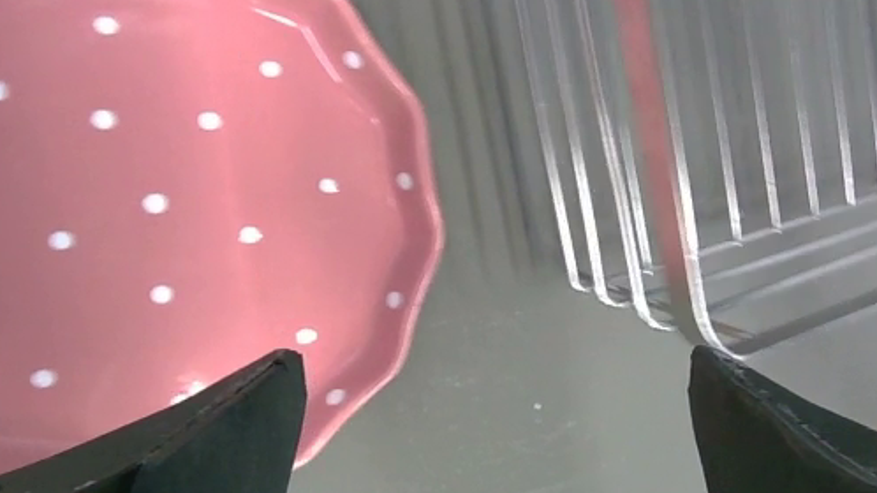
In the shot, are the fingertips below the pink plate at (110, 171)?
Yes.
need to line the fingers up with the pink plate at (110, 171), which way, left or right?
Should be left.
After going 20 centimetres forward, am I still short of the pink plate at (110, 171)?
no
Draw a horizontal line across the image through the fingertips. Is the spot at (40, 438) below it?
Yes.
